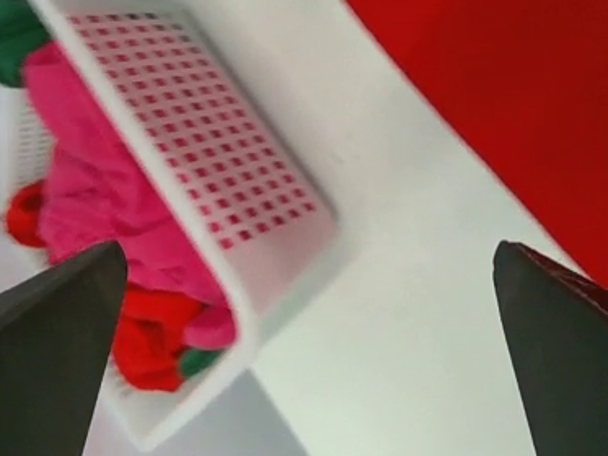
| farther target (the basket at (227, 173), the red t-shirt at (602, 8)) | the basket |
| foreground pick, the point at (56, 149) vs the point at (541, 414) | the point at (541, 414) |
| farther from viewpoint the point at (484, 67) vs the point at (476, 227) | the point at (476, 227) |
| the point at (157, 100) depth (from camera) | 34.9 centimeters |
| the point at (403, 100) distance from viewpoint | 31.7 centimeters |
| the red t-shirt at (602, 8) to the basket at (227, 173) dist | 20.1 centimeters |
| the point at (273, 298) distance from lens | 33.9 centimeters |
